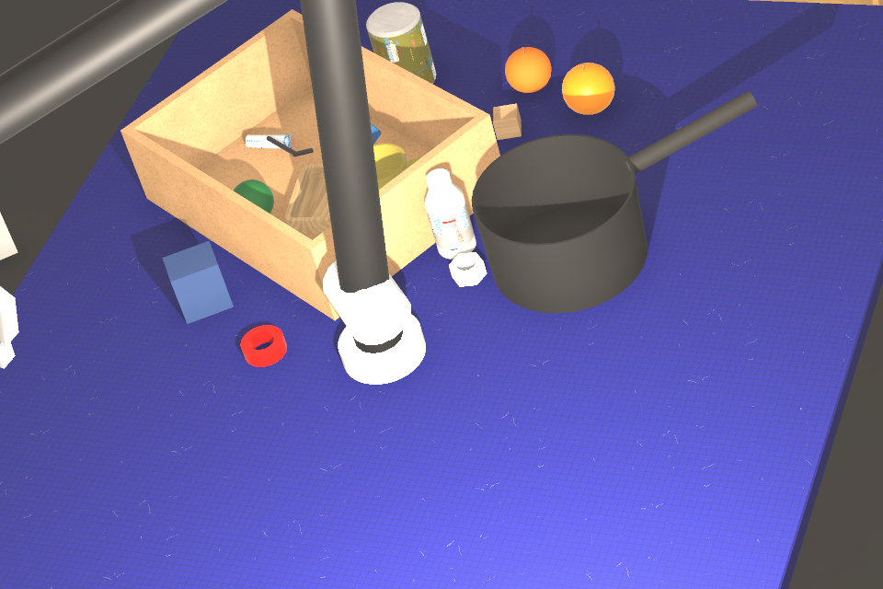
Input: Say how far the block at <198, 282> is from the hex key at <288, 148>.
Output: 0.28 m
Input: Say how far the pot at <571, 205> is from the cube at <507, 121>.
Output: 0.18 m
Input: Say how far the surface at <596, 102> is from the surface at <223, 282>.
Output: 0.54 m
